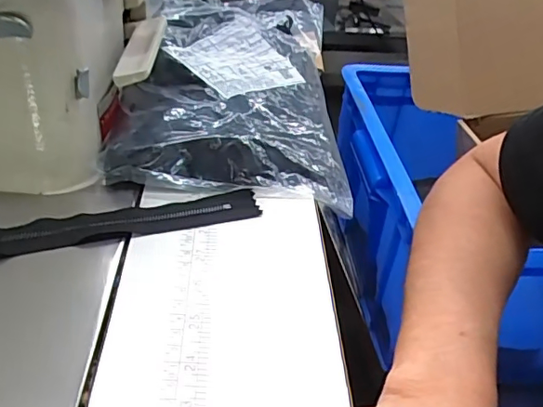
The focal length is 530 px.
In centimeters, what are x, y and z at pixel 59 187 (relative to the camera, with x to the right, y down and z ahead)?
(-14.1, -1.1, 34.7)

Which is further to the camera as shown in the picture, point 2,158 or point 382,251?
point 382,251

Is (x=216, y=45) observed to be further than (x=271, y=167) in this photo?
Yes

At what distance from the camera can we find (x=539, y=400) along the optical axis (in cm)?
58.6

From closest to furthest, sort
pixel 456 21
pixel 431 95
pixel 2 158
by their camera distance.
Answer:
pixel 2 158, pixel 456 21, pixel 431 95

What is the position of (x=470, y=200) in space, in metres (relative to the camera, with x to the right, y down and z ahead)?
(0.125, -0.002, 0.343)

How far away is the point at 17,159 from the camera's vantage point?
32.9 centimetres

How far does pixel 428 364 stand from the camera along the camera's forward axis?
0.254 metres

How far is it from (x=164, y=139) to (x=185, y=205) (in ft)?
0.157

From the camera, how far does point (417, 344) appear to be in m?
0.268

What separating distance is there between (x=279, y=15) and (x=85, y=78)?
0.314m

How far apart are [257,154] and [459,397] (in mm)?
200

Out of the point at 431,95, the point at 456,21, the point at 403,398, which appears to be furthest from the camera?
the point at 431,95

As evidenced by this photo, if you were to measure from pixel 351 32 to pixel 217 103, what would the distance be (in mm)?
2388

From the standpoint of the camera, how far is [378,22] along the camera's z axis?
2766 millimetres

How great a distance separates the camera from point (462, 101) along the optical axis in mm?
912

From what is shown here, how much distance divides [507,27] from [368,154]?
42.4 centimetres

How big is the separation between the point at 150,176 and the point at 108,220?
0.045 meters

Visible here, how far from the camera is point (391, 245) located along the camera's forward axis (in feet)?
1.765

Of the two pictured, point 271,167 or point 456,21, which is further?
point 456,21

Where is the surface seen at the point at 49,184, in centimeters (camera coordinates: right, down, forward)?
(-14.7, -1.3, 34.3)

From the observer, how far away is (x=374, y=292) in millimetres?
597

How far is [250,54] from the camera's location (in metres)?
0.456
